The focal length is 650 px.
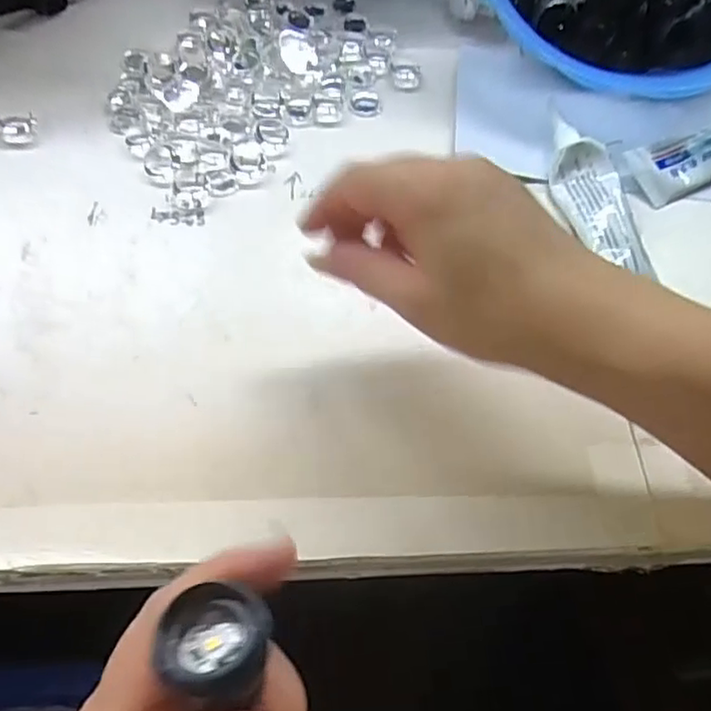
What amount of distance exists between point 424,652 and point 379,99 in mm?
444

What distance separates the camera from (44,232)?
0.351 meters

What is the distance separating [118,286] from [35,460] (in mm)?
98

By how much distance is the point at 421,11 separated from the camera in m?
0.471

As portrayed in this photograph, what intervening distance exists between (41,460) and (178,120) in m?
0.219

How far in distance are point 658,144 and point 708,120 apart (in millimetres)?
42

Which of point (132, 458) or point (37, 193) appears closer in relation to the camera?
point (132, 458)

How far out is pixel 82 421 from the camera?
0.295 m

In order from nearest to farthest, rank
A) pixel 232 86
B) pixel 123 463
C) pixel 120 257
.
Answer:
pixel 123 463, pixel 120 257, pixel 232 86

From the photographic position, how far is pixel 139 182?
0.372m

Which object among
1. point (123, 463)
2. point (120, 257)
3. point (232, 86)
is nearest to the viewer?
point (123, 463)

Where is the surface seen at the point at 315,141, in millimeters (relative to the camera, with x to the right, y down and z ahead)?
(-25, -131, 396)

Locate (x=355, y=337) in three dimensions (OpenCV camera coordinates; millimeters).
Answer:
(0, -9, 315)

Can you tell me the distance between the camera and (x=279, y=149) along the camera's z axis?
0.390 meters

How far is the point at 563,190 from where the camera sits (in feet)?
1.234

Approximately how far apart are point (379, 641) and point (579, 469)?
342mm

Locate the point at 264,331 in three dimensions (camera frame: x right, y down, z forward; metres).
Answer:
(-0.046, -0.012, 0.325)

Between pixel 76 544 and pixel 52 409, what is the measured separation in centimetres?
6.5

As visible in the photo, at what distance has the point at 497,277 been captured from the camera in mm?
225

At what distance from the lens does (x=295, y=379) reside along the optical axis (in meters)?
0.310

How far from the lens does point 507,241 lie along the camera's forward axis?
0.745ft

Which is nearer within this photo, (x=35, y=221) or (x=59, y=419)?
(x=59, y=419)

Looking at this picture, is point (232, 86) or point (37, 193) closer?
point (37, 193)
